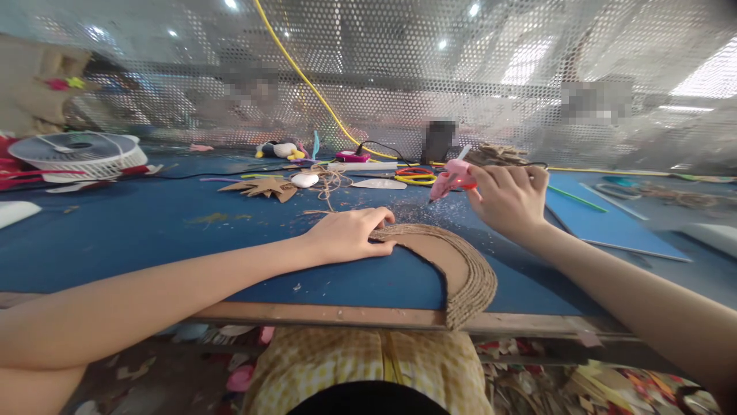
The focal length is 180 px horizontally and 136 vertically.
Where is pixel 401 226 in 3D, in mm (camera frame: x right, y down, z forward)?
(50, 43, 303)

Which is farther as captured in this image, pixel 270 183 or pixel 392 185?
pixel 392 185

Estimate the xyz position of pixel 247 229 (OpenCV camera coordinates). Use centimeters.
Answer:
(-19.8, 4.8, 28.9)

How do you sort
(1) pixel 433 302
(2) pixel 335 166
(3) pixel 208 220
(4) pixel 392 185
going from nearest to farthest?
1. (1) pixel 433 302
2. (3) pixel 208 220
3. (4) pixel 392 185
4. (2) pixel 335 166

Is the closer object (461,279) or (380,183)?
(461,279)

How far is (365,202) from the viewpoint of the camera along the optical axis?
37.2 centimetres

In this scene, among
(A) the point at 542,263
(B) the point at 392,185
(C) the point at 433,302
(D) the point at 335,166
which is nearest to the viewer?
(C) the point at 433,302

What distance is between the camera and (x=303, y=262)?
0.209 meters

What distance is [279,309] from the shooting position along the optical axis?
19.3 centimetres

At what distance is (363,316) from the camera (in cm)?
19.0

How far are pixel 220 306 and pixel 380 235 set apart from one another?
0.212m

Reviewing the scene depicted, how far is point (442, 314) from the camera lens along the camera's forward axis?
196 millimetres

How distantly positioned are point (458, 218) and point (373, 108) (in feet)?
1.541

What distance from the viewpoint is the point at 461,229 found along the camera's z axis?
1.031 ft

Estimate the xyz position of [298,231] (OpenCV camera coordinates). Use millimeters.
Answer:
(-118, 52, 294)

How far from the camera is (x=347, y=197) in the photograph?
0.390 meters

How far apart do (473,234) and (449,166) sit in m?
0.155

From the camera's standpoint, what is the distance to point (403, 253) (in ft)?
0.850

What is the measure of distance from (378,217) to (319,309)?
0.150 metres

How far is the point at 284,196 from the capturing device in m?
0.366

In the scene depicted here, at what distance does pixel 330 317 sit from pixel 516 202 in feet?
0.950

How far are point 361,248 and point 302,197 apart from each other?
0.221 metres

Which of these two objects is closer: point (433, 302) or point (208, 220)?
point (433, 302)
